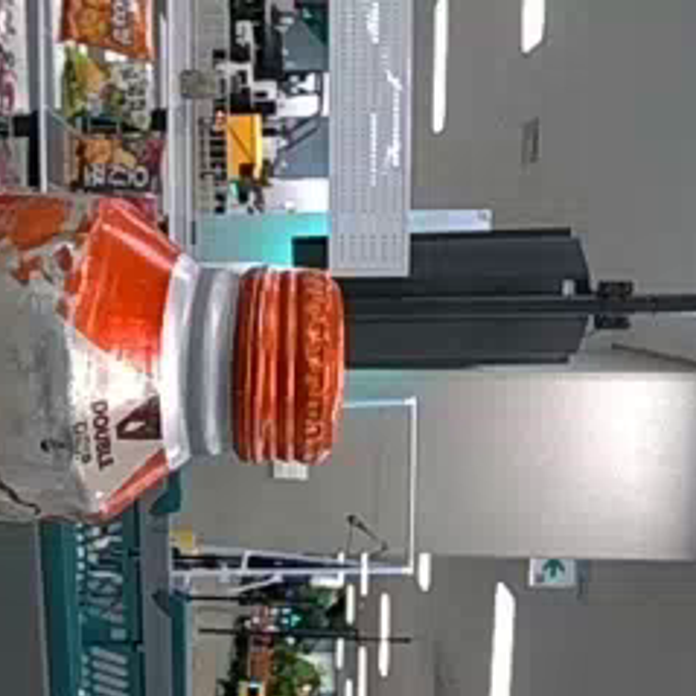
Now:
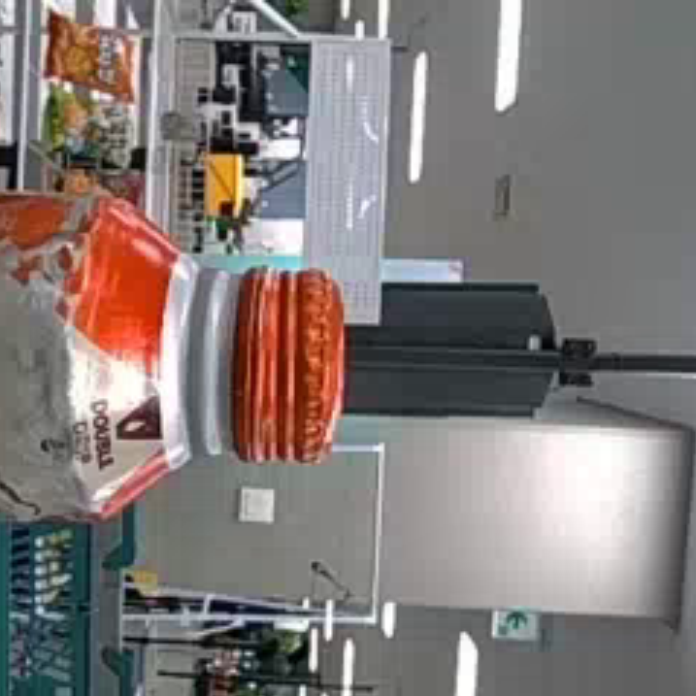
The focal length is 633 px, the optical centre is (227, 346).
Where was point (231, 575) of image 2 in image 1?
[268, 529]
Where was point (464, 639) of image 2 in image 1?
[501, 588]
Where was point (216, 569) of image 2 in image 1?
[253, 523]
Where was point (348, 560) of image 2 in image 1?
[383, 513]
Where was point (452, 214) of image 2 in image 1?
[479, 162]
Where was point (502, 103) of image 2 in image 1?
[529, 43]
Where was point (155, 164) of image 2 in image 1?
[176, 125]
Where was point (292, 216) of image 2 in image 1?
[314, 176]
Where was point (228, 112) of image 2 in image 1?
[244, 70]
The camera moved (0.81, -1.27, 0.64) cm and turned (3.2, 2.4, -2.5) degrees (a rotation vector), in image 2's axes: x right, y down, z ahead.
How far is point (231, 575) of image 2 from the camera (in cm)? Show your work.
Same point in image 1: (268, 529)
Lens distortion: small
Corrected for the turn = (268, 529) rotated by (-3.2, -2.4, 2.5) degrees = (233, 569)
Parallax in y = 569 - 575 = -6 px, too small to triangulate
Depth ≈ 234.9 cm
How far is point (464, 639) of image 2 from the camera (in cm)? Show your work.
Same point in image 1: (501, 588)
Lens distortion: small
Corrected for the turn = (501, 588) rotated by (-3.2, -2.4, 2.5) degrees = (465, 636)
Parallax in y = 636 - 639 = -3 px, too small to triangulate
Depth ≈ 445.7 cm
